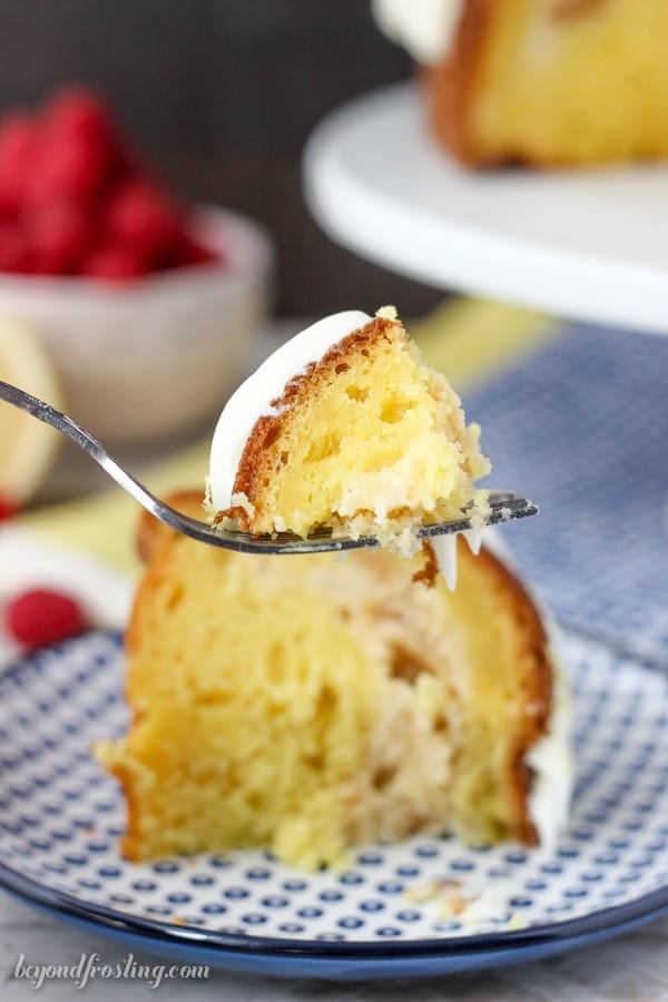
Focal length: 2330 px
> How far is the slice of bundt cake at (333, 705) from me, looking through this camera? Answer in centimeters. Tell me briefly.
Roughly 44.5 centimetres.
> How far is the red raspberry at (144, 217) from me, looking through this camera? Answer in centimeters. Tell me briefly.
Roughly 66.3 centimetres.
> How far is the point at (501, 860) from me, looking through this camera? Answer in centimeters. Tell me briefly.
Roughly 43.6 centimetres.
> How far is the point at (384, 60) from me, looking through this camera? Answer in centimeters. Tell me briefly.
Roughly 86.3 centimetres.
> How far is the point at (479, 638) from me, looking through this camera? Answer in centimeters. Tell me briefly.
Roughly 44.0 centimetres.
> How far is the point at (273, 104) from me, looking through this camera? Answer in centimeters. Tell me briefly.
Roughly 86.7 centimetres.
